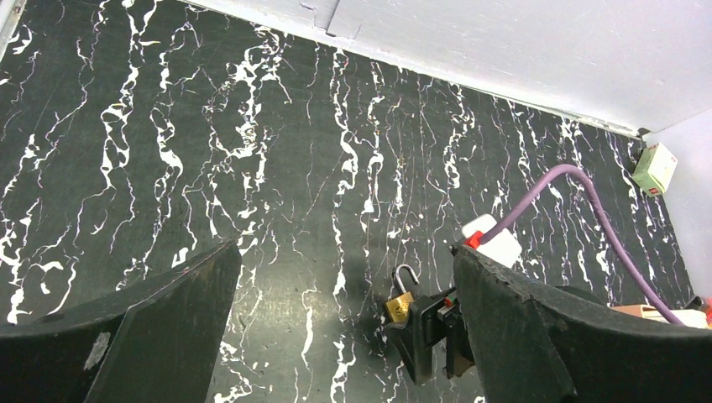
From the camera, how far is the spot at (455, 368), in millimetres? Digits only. 338
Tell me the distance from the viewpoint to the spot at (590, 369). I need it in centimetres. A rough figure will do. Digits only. 6
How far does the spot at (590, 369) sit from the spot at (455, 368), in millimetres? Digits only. 307
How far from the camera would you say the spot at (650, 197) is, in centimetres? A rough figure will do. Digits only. 73
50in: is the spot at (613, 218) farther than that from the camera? no
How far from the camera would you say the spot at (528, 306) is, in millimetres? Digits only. 86
